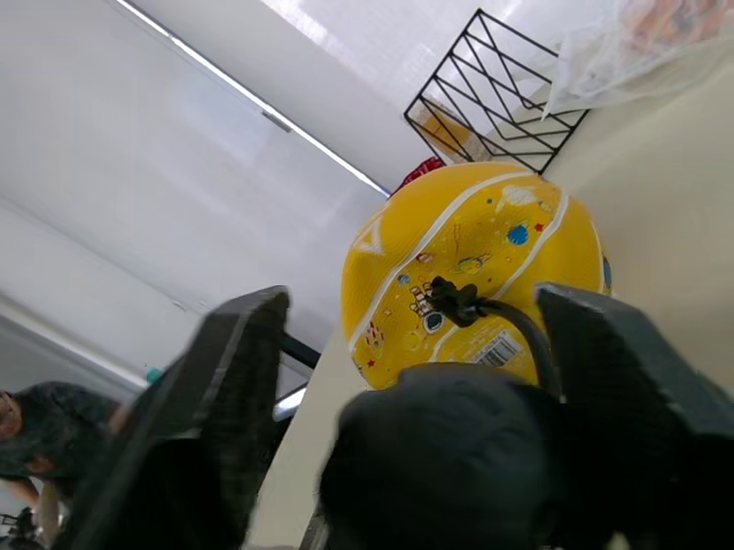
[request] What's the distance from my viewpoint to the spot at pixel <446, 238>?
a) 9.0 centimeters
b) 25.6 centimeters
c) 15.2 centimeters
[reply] b
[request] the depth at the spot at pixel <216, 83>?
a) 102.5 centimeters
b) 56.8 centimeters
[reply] a
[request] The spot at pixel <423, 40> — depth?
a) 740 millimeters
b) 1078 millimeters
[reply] a
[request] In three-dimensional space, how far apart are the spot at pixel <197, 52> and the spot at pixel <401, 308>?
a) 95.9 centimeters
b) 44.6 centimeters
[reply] a
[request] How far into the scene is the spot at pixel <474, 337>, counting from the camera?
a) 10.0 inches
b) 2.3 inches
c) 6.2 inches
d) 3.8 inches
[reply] a
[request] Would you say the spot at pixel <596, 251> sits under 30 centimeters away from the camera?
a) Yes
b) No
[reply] a
